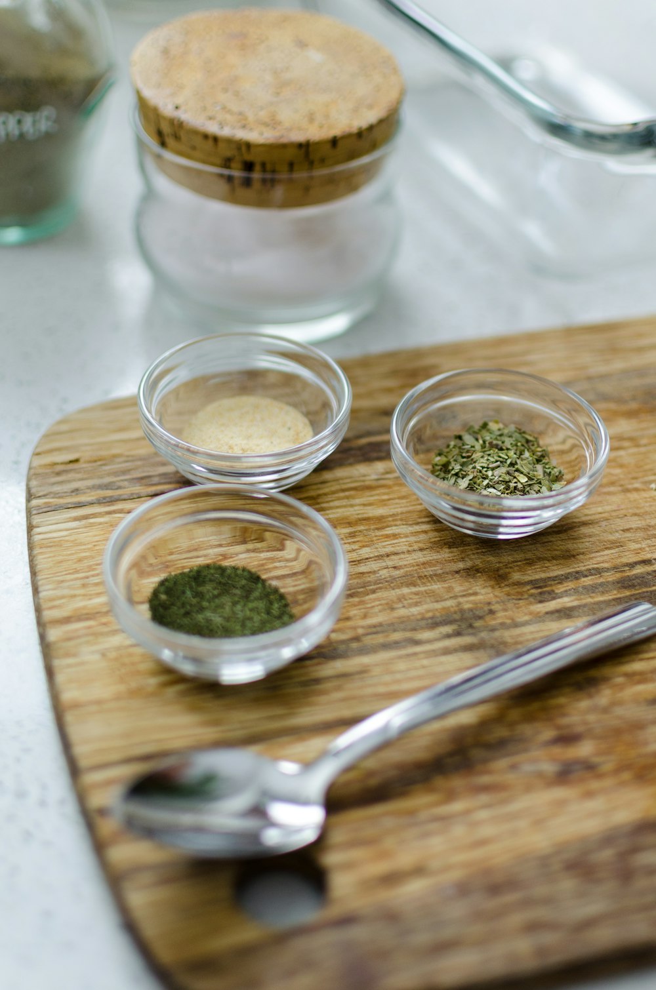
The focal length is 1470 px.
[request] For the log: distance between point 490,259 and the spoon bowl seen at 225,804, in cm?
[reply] Straight line: 28.5 cm.
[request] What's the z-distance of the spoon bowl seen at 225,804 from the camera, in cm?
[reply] That's 34.7 cm.
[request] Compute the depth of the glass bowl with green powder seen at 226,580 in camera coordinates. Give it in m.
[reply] Its depth is about 0.400 m.
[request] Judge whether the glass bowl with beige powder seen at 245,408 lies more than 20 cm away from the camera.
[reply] Yes.
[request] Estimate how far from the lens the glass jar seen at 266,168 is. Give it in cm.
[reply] Close to 44.9 cm.
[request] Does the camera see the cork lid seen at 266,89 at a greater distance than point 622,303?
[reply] No.
